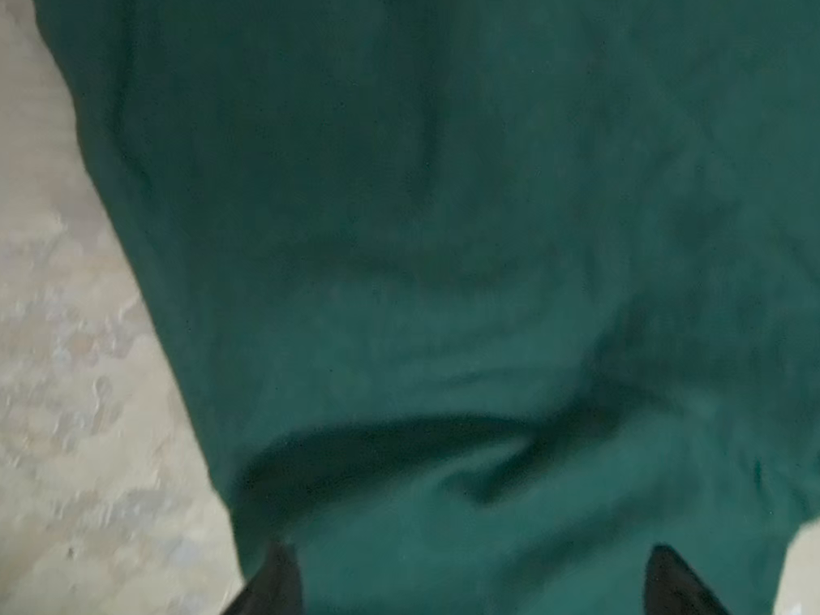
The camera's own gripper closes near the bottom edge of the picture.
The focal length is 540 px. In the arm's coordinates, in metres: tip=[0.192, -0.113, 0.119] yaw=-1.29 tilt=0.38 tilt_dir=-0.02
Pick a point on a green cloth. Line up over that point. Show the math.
Green cloth: pixel (683, 161)
Going straight down, the gripper lands at: (436, 382)
Offset right in the picture ≈ 0.089 m
Offset up in the picture ≈ 0.073 m
Picture right, in the arm's axes = (cos(yaw), sin(yaw)) = (cos(-1.29), sin(-1.29)) = (0.277, -0.961)
Picture up, in the arm's axes = (-sin(yaw), cos(yaw)) = (0.961, 0.277)
Move = offset right · picture right + offset up · picture up = 0.089 · (0.277, -0.961) + 0.073 · (0.961, 0.277) = (0.095, -0.065) m
New position = tip + move = (0.192, -0.113) + (0.095, -0.065) = (0.287, -0.178) m
Distance to move = √(0.095² + (-0.065)²) = 0.115 m
Lined up before moving (within 0.02 m)? 0.115 ≥ 0.02, so no
